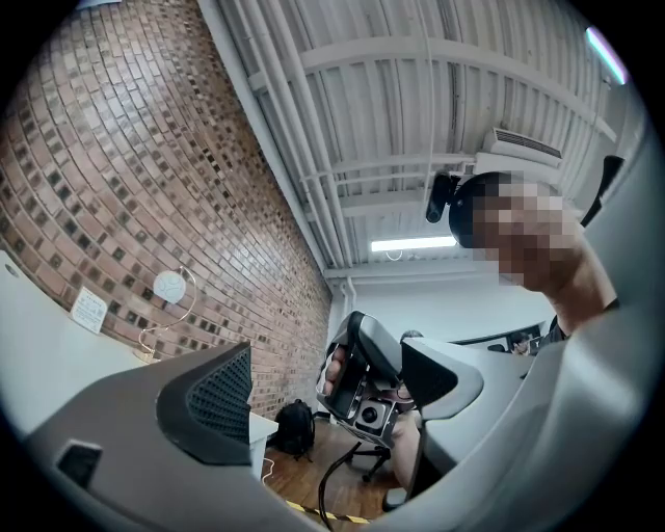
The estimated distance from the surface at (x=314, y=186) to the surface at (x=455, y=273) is 3.0 meters.
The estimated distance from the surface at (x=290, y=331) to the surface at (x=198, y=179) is 1.6 meters.
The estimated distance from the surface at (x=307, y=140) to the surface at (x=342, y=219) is 1.0 meters.
